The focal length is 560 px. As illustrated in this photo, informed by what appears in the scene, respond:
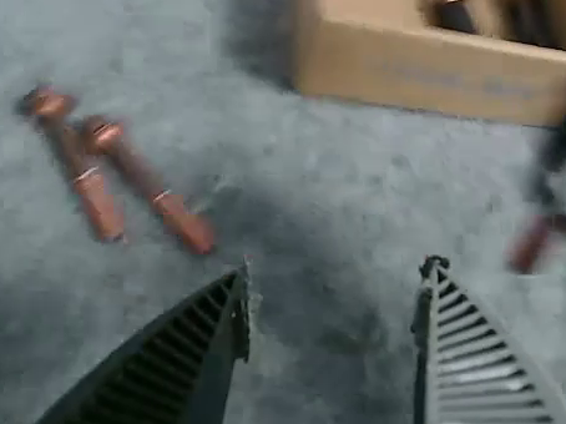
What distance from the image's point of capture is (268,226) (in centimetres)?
24.7

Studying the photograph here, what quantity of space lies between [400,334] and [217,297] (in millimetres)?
135

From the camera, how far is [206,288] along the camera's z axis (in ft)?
0.39

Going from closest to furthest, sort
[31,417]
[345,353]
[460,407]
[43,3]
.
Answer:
[460,407]
[31,417]
[345,353]
[43,3]

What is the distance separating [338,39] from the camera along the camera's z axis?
245 millimetres

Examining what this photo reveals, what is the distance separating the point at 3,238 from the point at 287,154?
0.13m

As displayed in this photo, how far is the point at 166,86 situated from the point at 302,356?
0.463 feet

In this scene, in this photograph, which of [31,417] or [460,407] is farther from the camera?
[31,417]

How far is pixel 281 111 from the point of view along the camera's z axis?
0.28 m

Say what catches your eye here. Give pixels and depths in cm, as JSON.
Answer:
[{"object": "box", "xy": [420, 82], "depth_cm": 27.0}]

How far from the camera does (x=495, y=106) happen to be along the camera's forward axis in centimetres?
28.5

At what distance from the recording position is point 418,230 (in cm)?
25.8

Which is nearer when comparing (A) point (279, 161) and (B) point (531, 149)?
(A) point (279, 161)

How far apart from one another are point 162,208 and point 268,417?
9.2 centimetres

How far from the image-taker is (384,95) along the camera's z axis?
28.0cm

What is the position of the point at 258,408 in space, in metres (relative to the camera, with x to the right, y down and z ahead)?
(-0.009, 0.074, 0.214)

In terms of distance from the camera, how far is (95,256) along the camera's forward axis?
22.8 centimetres

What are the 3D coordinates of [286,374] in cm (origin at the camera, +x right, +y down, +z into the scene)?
(0.1, 6.3, 22.1)
